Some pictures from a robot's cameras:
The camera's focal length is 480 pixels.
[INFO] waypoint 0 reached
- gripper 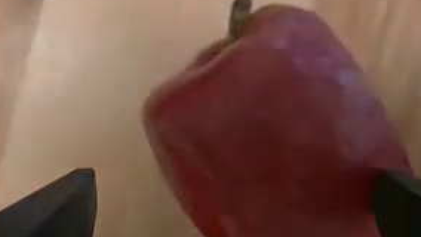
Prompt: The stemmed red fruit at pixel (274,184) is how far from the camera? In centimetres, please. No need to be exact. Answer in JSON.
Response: {"value_cm": 11}

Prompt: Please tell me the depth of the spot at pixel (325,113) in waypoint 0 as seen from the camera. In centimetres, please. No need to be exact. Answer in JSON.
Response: {"value_cm": 11}

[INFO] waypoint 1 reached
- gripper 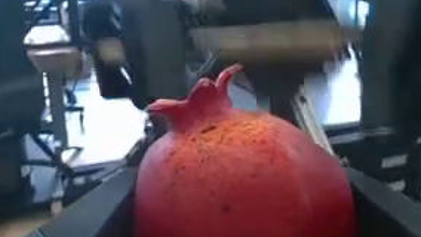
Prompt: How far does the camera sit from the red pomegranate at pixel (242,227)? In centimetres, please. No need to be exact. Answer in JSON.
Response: {"value_cm": 8}

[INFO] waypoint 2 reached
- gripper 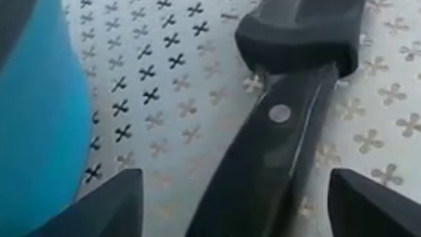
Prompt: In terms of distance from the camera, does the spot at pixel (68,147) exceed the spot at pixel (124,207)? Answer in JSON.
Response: {"value": true}

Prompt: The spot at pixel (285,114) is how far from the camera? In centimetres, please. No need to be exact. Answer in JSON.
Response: {"value_cm": 11}

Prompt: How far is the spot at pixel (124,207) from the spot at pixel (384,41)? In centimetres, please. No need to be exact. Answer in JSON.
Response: {"value_cm": 9}

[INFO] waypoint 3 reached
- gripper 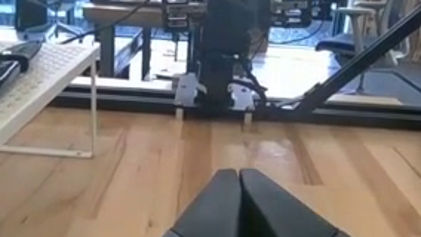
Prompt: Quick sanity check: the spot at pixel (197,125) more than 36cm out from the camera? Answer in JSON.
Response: {"value": true}

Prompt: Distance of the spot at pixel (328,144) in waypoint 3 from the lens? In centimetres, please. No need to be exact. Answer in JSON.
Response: {"value_cm": 69}

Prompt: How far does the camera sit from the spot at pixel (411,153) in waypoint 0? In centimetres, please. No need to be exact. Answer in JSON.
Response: {"value_cm": 17}

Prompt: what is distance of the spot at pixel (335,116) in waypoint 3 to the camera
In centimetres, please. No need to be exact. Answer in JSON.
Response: {"value_cm": 77}

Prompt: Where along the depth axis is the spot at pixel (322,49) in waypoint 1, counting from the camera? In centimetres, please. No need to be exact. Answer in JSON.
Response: {"value_cm": 22}

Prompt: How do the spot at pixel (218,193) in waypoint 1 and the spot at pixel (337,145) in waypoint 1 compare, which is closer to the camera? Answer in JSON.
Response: {"value": "spot at pixel (218,193) in waypoint 1"}

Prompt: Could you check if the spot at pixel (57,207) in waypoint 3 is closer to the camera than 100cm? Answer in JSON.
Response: {"value": true}

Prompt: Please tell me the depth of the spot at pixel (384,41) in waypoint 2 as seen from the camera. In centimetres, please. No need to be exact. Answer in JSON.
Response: {"value_cm": 13}

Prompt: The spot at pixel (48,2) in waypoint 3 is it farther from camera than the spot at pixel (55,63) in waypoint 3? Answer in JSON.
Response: {"value": true}

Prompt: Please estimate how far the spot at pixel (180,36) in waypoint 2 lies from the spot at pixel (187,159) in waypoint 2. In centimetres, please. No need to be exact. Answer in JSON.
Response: {"value_cm": 5}

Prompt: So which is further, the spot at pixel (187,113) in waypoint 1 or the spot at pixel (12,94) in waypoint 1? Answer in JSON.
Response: {"value": "spot at pixel (12,94) in waypoint 1"}

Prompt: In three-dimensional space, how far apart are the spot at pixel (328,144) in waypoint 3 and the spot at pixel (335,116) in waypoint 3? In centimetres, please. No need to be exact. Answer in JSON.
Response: {"value_cm": 9}

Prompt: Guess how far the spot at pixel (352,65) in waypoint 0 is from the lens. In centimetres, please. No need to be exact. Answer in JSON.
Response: {"value_cm": 11}

